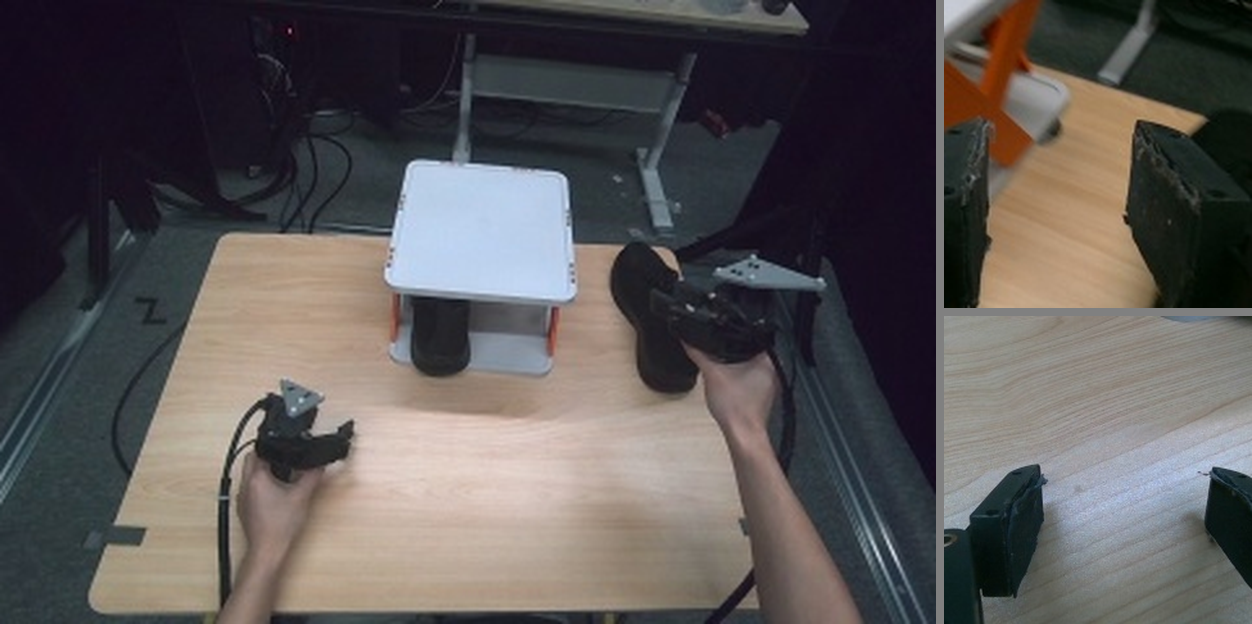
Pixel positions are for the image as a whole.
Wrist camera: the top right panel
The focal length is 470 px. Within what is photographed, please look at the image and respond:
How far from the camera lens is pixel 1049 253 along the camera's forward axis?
0.330 meters

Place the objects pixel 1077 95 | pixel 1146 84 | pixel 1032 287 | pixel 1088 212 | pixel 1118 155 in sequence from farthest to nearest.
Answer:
1. pixel 1146 84
2. pixel 1077 95
3. pixel 1118 155
4. pixel 1088 212
5. pixel 1032 287

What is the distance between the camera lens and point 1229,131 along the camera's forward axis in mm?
355

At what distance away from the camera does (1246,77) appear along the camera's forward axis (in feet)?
5.280

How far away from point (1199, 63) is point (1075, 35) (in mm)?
436

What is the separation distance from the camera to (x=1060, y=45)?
5.285 ft

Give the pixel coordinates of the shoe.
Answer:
(1242, 152)

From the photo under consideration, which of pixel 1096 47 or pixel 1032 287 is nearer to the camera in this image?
pixel 1032 287

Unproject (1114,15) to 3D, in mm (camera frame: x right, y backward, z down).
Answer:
(55, -1783, -524)

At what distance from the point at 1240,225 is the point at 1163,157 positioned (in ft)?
0.066

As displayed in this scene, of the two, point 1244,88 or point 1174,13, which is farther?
point 1174,13

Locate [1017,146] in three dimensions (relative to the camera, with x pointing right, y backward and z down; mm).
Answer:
(-63, -357, -6)

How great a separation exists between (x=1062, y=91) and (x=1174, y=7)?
5.138 ft

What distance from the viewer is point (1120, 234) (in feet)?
1.150

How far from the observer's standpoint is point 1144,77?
153.5 centimetres

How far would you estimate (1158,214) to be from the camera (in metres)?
0.090

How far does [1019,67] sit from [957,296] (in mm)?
388

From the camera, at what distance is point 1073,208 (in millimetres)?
359
